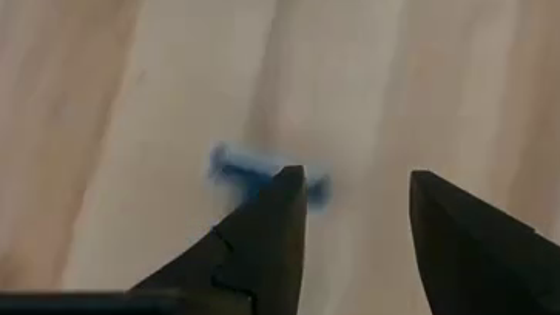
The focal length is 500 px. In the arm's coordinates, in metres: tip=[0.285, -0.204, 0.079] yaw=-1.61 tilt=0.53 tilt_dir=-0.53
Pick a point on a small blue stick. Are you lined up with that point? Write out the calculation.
Small blue stick: at (252, 167)
Spot straight below the gripper: (291, 177)
Gap right in the image ~ -0.014 m
Gap up in the image ~ 0.003 m
Image right, in the arm's axes = (cos(yaw), sin(yaw)) = (cos(-1.61), sin(-1.61)) = (-0.039, -0.999)
Image up, in the arm's axes = (-sin(yaw), cos(yaw)) = (0.999, -0.039)
Move = gap right * image right + gap up * image up = -0.014 * (-0.039, -0.999) + 0.003 * (0.999, -0.039) = (0.004, 0.014) m
Goal = tip + move = (0.285, -0.204) + (0.004, 0.014) = (0.289, -0.190) m
Length of the move = sqrt(0.004**2 + 0.014**2) = 0.015 m
Lined up (within 0.02 m)? 0.015 < 0.02, so yes
